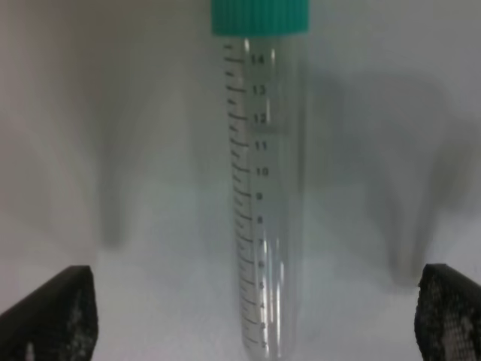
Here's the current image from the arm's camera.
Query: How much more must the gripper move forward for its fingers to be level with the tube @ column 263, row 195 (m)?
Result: ~0.028 meters
